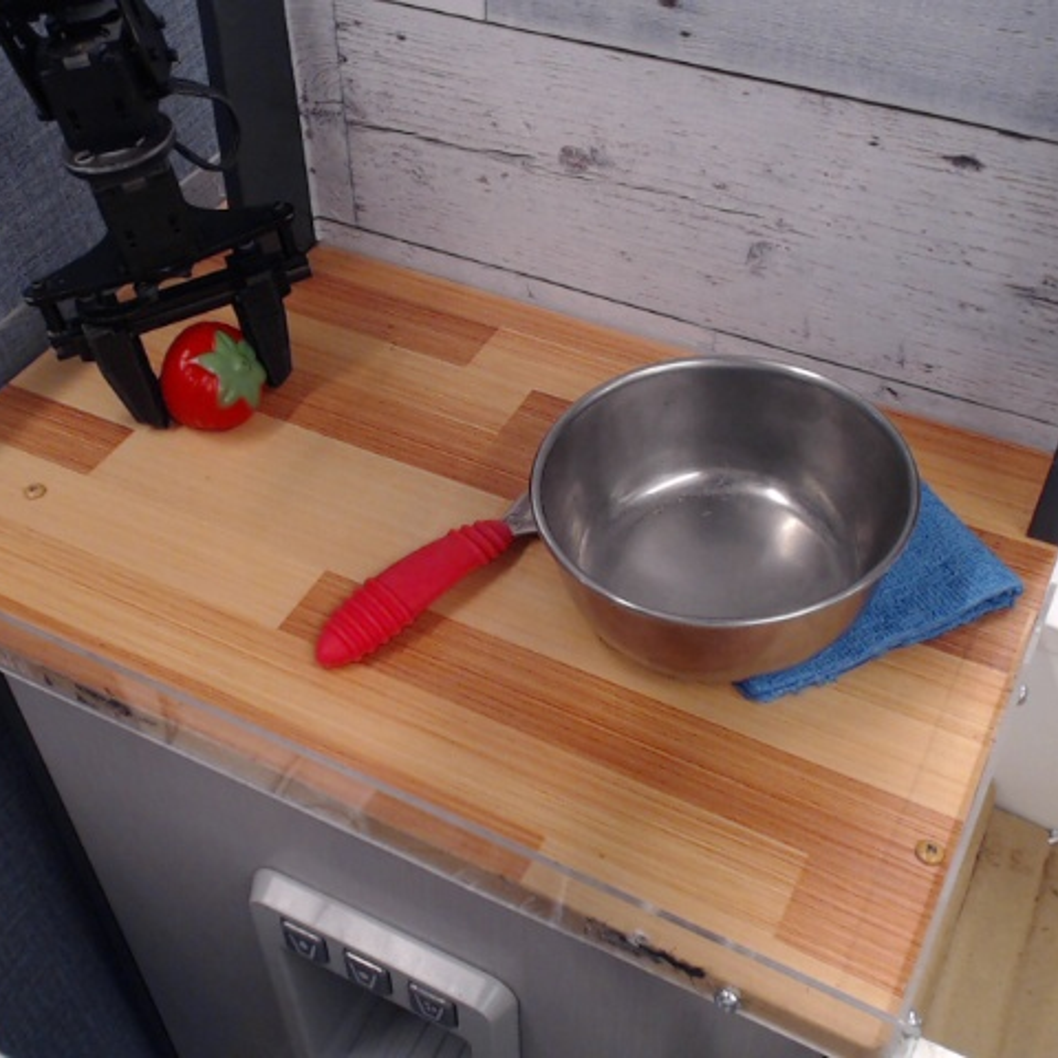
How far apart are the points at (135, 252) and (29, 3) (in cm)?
9.7
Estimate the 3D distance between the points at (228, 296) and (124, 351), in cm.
4.4
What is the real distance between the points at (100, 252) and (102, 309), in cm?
2.3
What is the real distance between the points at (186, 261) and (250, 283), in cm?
2.6
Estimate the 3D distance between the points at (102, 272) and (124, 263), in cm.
1.3
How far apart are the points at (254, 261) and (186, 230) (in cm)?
3.1
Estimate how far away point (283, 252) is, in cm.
50.8
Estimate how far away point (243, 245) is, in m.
0.506
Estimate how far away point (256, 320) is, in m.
0.506
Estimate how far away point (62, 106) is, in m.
0.439
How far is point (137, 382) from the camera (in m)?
0.506
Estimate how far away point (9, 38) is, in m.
0.427
